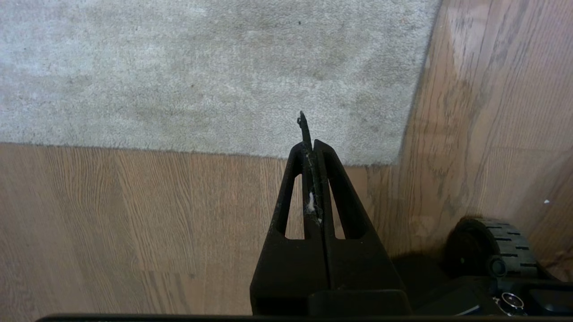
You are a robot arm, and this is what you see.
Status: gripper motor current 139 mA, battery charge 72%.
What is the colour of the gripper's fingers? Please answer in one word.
Black
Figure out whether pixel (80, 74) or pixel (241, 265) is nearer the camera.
pixel (80, 74)
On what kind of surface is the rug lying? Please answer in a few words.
On a wood-grain surface.
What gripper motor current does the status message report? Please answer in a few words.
139 mA
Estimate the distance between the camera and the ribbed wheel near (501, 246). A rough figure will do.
43 centimetres
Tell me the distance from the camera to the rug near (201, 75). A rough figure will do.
43 centimetres
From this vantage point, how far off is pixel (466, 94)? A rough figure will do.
44 centimetres
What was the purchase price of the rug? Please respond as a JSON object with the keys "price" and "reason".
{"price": null, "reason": "The price cannot be determined from the photo."}
